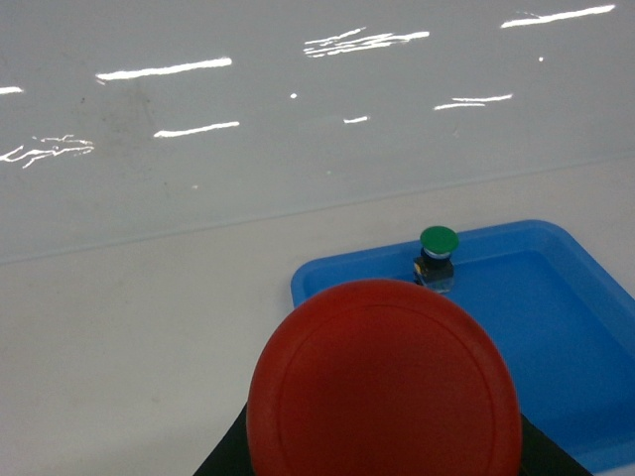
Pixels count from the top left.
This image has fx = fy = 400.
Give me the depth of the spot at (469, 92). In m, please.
Around 0.570 m.
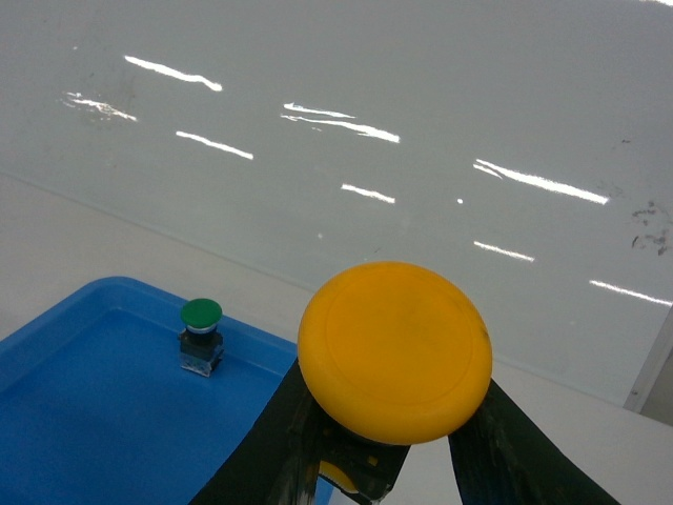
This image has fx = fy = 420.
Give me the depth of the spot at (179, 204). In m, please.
Around 0.622 m.
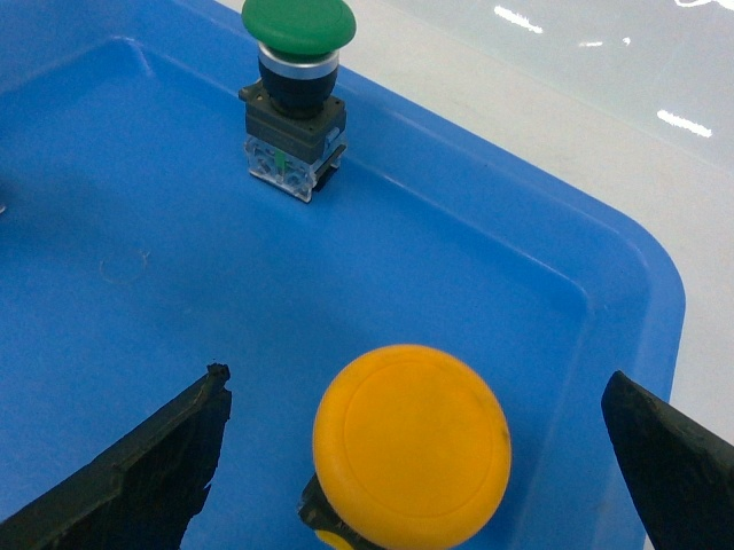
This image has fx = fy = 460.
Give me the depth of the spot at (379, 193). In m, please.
Around 0.221 m.
